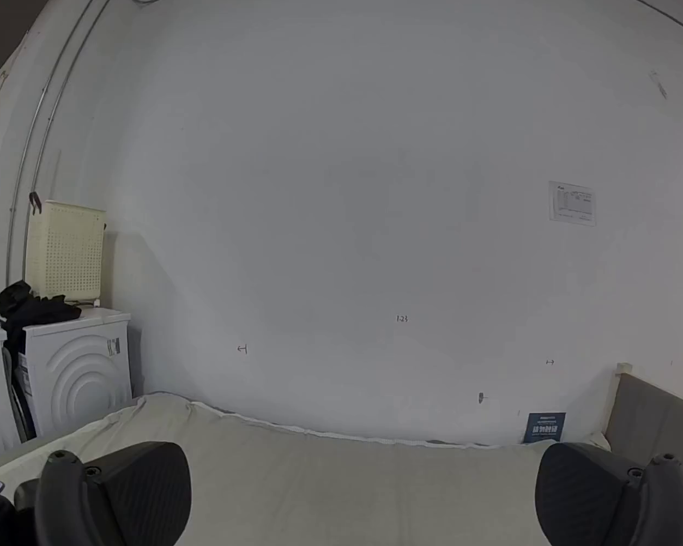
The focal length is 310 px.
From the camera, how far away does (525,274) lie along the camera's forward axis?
103.2 cm

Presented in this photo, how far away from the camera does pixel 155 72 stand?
4.581 feet

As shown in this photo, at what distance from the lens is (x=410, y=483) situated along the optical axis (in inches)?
29.61

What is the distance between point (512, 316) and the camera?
1035mm

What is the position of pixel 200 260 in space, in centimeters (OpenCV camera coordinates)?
(-62.2, -6.2, 129.0)

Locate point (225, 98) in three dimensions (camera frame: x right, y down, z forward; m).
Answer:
(-0.557, -0.838, 1.281)

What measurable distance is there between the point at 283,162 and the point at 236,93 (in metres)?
0.476

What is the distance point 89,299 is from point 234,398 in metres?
0.882

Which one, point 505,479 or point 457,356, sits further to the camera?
point 457,356

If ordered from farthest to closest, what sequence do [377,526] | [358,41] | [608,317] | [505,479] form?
[358,41]
[608,317]
[505,479]
[377,526]

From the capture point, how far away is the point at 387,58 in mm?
1141

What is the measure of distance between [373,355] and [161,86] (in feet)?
5.934

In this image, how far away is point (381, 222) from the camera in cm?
113.6

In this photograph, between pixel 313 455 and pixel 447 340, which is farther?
pixel 447 340

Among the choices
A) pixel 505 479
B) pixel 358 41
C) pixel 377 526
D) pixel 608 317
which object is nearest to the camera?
pixel 377 526

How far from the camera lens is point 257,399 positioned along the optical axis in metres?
1.210

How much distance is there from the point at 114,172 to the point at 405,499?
205.2 centimetres

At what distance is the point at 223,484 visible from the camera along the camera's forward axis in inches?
26.38

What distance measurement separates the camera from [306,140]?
3.931 ft

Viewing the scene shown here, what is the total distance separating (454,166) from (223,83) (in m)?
1.158

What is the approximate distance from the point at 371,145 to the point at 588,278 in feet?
3.333

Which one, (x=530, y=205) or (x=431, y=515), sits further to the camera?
(x=530, y=205)

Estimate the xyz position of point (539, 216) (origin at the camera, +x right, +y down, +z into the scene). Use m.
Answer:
(0.759, -0.231, 1.027)
